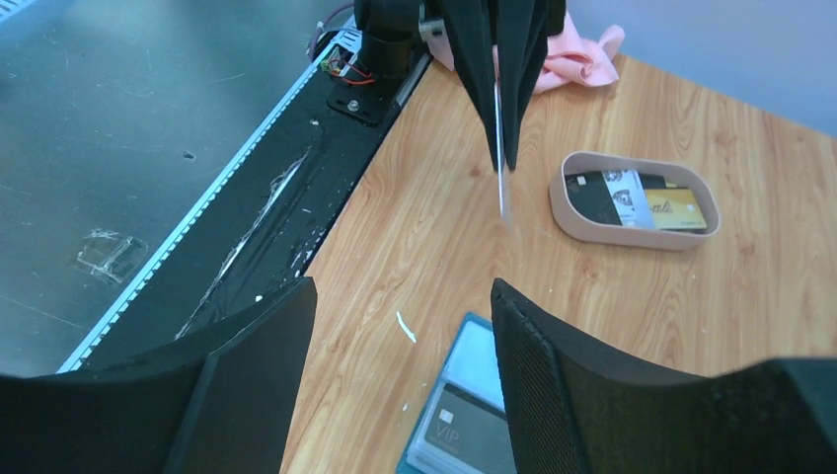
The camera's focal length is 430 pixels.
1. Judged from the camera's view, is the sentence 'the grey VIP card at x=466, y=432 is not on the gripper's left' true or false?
true
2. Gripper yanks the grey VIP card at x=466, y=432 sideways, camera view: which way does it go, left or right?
left
